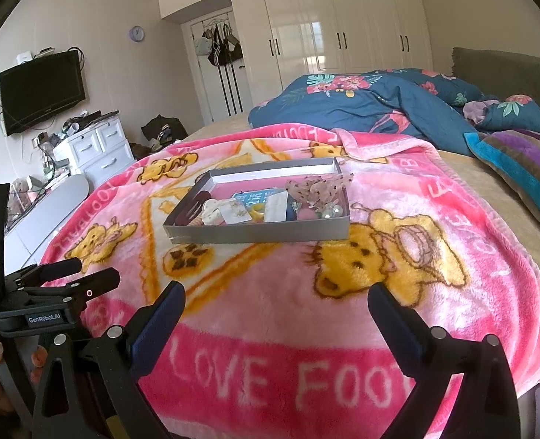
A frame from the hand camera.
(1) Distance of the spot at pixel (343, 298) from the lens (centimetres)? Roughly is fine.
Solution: about 23 cm
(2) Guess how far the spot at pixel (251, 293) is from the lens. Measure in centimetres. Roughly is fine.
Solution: about 26 cm
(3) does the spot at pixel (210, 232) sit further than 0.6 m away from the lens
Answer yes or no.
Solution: no
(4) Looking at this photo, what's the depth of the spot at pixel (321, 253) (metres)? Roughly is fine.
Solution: about 0.30 m
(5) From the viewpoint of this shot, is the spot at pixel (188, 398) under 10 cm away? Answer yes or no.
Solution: no
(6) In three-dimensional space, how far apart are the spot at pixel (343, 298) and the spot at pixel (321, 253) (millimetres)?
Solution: about 80 mm
